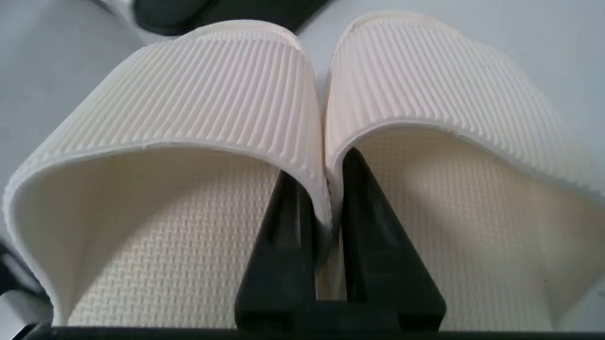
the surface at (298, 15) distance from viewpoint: 29.2 cm
